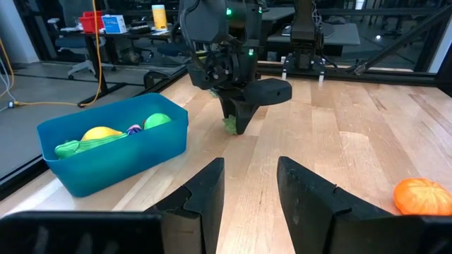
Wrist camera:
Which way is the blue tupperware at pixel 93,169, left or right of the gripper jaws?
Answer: Going by the photo, left.
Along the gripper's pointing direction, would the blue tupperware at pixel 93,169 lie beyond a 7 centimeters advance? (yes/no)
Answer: Yes.
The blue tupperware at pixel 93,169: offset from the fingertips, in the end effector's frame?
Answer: Move the gripper 17.6 centimeters to the left, 8.6 centimeters down and 14.8 centimeters forward.
